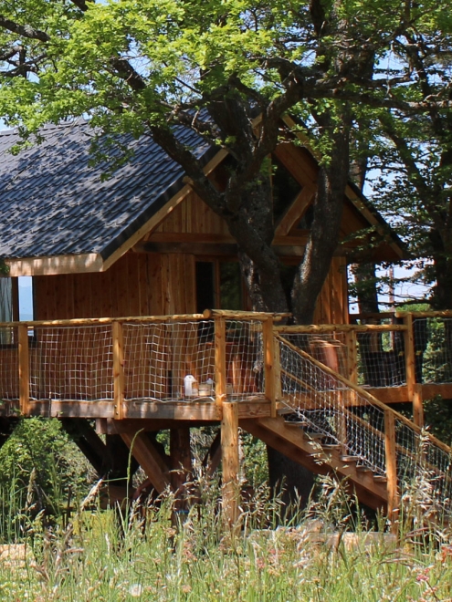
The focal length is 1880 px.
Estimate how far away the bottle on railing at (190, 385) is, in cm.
2446.9
